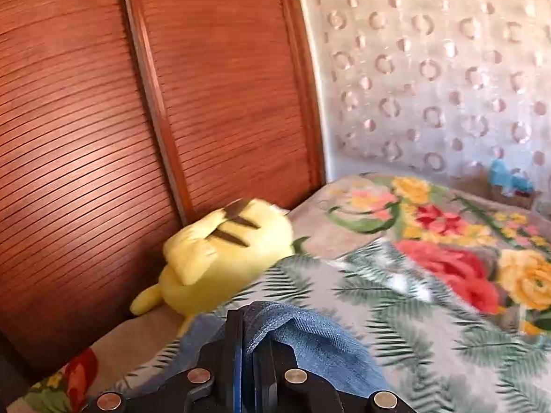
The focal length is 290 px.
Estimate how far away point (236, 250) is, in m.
0.680
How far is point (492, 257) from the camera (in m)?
0.737
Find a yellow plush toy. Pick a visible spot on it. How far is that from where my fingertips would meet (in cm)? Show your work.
Where the fingertips would meet: at (244, 329), depth ≈ 12.9 cm
Yellow plush toy: at (224, 250), depth ≈ 67.9 cm
Forward = object depth - fingertip depth = 67.9 - 12.9 = 55.0 cm
Right of the fingertips ≈ -4.2 cm
Down from the fingertips ≈ -3.1 cm
Total distance = √(forward² + right² + down²) = √(55.0² + (-4.2)² + (-3.1)²) = 55.2 cm
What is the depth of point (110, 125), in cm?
62.0
